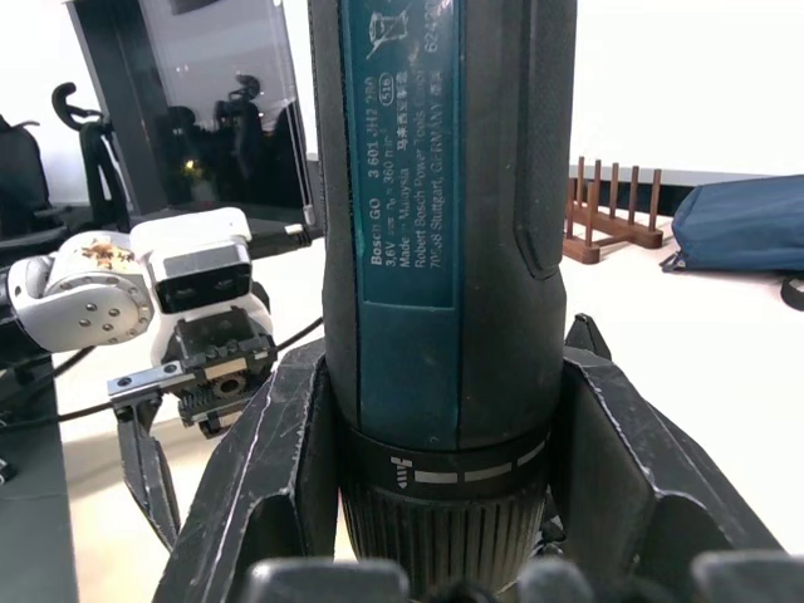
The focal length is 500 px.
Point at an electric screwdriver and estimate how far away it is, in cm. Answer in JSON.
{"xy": [445, 94], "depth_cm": 5.8}
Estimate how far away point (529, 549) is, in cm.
8.5
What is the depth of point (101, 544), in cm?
27.3
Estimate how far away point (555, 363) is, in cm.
7.2
